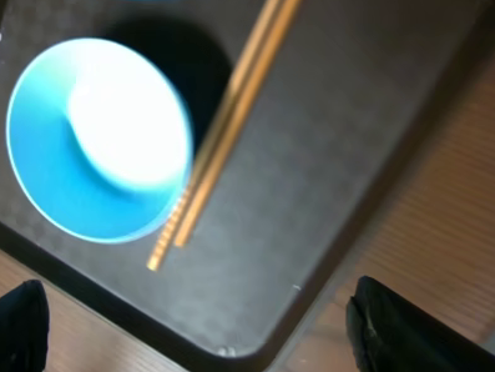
The gripper's remaining advance to be level with the black tray located at (x=404, y=18) is 6 inches.
The remaining forward travel before the fingers are even with the bowl located at (x=109, y=201) is 7 inches.
In the wrist camera image, pointing straight at the black tray located at (x=404, y=18) requires the gripper to move up.
Relative to the gripper, the bowl located at (x=109, y=201) is on the left.
The off-center distance of the black tray located at (x=404, y=18) from the gripper centerline is 4 inches to the right.
